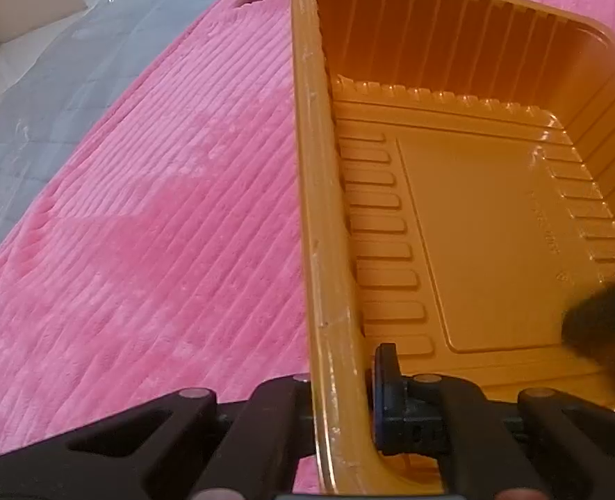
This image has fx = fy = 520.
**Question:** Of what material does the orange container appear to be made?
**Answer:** The orange container appears to be made of plastic.

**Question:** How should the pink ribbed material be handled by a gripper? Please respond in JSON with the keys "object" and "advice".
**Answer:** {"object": "pink ribbed material", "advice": "Pinch a fold gently and lift slowly, after removing anything resting on it."}

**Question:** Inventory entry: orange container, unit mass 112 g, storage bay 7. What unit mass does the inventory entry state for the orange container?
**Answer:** The inventory entry states a unit mass of 112 g.

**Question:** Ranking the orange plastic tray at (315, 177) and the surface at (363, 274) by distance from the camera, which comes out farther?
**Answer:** The surface at (363, 274).

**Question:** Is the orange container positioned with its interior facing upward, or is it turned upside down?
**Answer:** The orange container is positioned with its interior facing upward.

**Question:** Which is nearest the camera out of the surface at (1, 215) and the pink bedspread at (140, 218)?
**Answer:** The pink bedspread at (140, 218).

